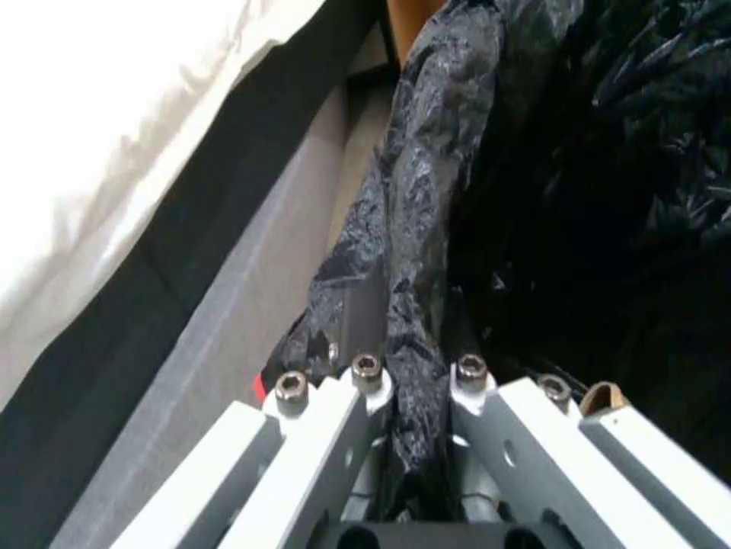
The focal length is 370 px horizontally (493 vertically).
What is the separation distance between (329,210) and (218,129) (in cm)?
28.9

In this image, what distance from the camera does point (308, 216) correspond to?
619mm

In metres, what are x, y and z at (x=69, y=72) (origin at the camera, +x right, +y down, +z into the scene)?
(-0.224, -0.116, 0.275)

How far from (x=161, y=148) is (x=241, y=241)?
150mm

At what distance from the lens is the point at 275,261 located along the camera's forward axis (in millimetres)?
511

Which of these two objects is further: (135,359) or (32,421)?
(135,359)

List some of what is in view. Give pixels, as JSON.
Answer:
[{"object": "crinkly black bag", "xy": [426, 213]}]

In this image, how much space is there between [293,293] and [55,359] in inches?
11.52

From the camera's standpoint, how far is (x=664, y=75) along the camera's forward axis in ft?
0.533

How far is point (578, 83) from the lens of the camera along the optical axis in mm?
163

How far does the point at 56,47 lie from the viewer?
270 millimetres

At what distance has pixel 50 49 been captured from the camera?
26.7 centimetres

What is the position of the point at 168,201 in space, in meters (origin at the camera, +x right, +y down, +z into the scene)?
(-0.206, -0.059, 0.380)

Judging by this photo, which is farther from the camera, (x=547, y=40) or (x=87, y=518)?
(x=87, y=518)

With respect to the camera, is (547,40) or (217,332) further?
(217,332)

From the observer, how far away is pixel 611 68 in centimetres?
16.1

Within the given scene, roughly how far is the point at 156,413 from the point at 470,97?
0.358 m

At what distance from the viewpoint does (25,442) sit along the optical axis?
10.88 inches
